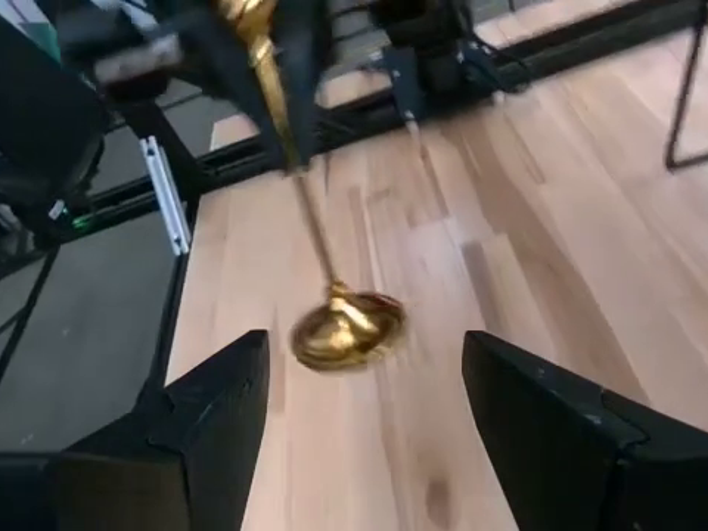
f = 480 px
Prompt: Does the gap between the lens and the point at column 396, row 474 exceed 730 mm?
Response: no

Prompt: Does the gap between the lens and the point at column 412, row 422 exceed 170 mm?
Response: yes

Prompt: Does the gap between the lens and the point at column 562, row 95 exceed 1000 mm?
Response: no

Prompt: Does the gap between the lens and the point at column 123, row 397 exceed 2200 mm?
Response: no

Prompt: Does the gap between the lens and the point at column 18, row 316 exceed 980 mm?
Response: yes

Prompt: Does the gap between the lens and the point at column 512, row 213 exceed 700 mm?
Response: no

